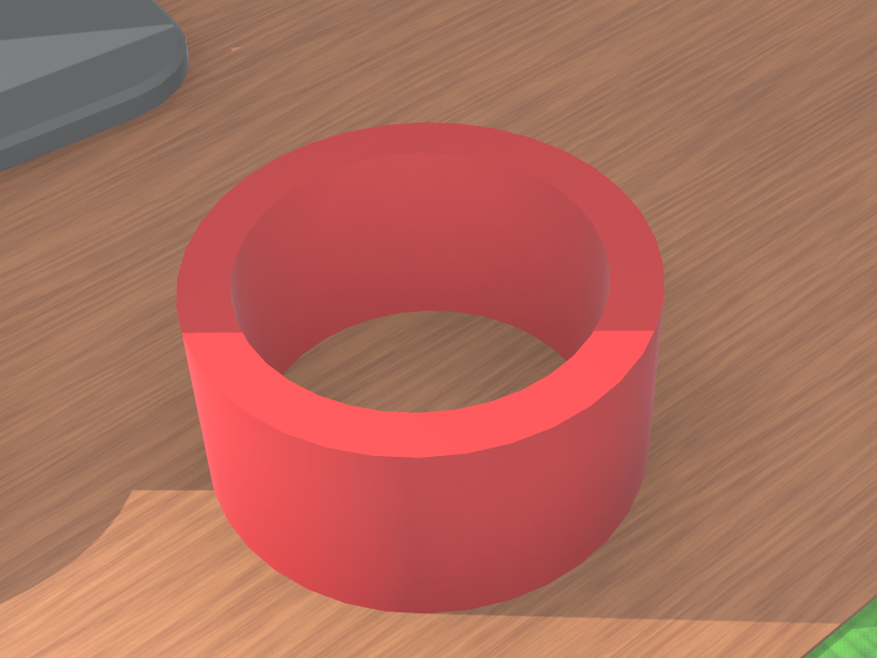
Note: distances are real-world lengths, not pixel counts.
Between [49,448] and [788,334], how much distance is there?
171 millimetres

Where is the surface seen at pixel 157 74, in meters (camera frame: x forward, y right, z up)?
(0.432, -0.077, 0.070)

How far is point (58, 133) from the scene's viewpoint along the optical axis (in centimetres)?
42.0

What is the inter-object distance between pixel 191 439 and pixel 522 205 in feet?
0.29

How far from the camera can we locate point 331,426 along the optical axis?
288 millimetres

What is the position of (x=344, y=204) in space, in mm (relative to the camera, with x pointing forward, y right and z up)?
(348, -21, 28)

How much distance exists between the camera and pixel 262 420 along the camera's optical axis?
28.9 cm

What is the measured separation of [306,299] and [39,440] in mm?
67

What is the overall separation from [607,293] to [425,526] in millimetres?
63

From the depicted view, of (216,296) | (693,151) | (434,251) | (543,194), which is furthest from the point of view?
(693,151)

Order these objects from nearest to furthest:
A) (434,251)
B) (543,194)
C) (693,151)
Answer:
(543,194), (434,251), (693,151)

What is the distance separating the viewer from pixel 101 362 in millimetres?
368

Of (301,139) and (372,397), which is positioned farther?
(301,139)

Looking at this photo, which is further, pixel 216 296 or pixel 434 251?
pixel 434 251

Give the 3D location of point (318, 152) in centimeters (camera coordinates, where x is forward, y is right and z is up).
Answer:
(34.5, -2.6, 3.9)

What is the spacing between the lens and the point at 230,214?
33.1 centimetres

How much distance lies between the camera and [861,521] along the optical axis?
329mm

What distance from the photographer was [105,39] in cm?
44.4

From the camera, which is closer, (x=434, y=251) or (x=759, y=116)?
(x=434, y=251)

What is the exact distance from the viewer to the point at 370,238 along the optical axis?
1.175 ft

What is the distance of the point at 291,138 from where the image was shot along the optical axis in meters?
0.43

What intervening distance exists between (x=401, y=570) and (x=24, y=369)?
11.4cm

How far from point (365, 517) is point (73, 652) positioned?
0.07m
